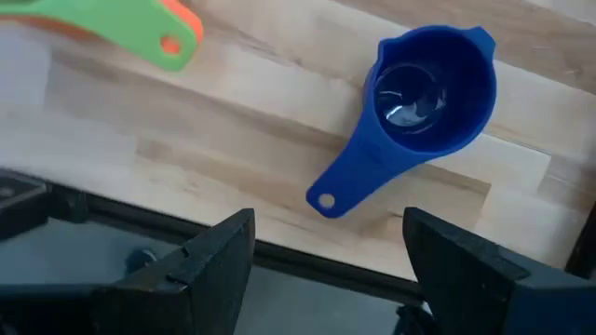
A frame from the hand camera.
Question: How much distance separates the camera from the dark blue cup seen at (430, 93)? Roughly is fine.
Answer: 22 cm

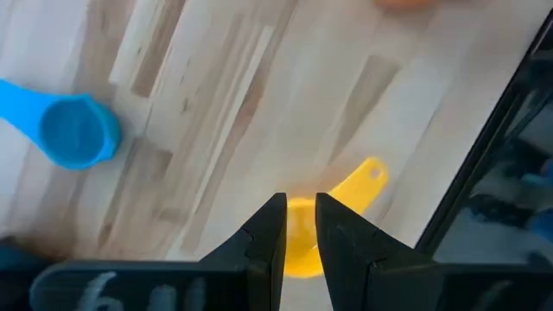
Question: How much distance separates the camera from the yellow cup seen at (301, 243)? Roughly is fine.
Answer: 27 cm

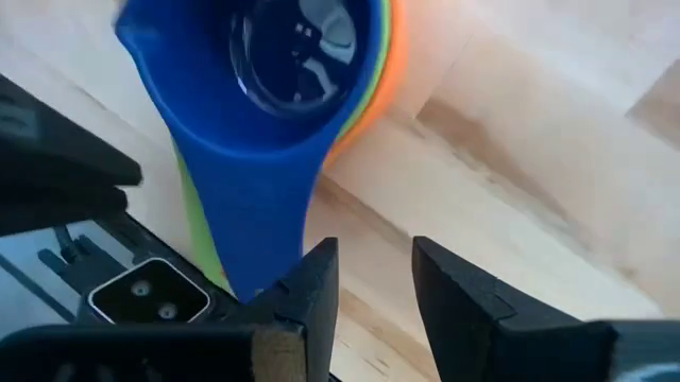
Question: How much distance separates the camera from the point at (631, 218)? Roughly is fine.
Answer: 13 cm

